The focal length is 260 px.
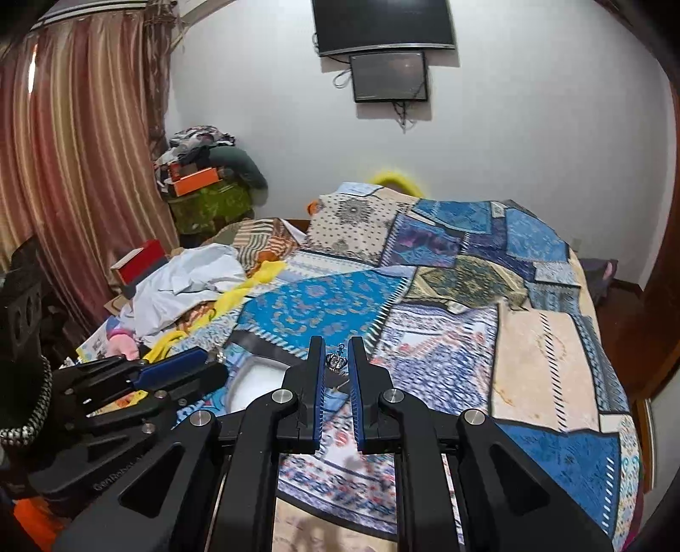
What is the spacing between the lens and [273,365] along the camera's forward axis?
12.27 inches

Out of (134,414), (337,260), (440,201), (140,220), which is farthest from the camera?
(140,220)

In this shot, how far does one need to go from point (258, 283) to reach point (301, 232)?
0.54 meters

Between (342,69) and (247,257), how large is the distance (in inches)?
46.34

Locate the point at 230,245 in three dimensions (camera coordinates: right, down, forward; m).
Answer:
(-0.453, -0.161, 1.116)

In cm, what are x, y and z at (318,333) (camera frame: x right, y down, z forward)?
(-1.9, 7.7, 38.0)

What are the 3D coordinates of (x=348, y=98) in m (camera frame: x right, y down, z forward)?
(0.095, -1.033, 1.224)

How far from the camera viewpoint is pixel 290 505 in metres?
0.15

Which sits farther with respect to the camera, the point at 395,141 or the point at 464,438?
the point at 395,141

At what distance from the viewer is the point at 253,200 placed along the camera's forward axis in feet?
6.11

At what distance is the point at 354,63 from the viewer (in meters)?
1.03

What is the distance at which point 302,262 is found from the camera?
0.68m

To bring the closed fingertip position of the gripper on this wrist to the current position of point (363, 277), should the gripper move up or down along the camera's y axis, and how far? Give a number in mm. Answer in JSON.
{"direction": "up", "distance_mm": 43}

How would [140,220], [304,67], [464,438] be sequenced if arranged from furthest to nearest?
1. [140,220]
2. [304,67]
3. [464,438]

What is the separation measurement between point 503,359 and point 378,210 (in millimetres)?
528

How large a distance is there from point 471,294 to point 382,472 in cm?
36.6

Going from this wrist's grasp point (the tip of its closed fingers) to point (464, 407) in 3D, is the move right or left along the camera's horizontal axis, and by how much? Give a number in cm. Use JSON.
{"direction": "right", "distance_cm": 13.1}

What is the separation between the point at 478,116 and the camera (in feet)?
3.33

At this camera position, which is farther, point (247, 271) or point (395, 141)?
point (395, 141)

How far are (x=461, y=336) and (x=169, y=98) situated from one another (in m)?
2.57

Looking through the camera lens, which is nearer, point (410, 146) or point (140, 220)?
point (410, 146)

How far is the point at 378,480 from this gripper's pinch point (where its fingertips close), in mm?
140

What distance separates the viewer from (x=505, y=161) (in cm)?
108.8

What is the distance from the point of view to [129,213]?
1.38 meters

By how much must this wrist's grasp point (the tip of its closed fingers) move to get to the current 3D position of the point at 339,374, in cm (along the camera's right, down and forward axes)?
(0.9, 8.2, 19.0)

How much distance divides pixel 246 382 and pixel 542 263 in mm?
697

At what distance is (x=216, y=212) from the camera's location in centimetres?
151.2
